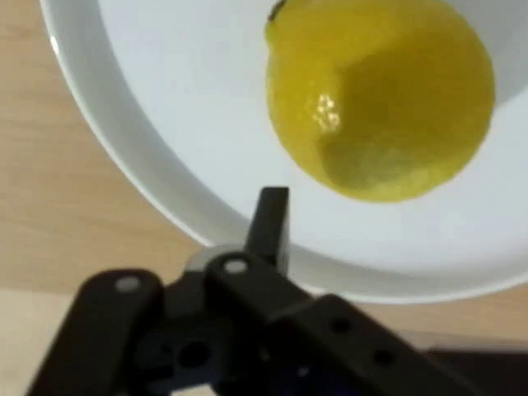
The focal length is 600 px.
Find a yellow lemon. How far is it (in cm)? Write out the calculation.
Location: (379, 62)
Edge pixels: (267, 92), (493, 86)
Size in the image = √((493 − 267)² + (92 − 86)²) = 226 px
Real size ≈ 6.9 cm
Depth = focal length × real size ÷ size in the image = 600 × 6.9 ÷ 226 = 18.3 cm
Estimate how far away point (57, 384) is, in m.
0.083
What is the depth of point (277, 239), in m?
0.128
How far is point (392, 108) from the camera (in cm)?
17.2
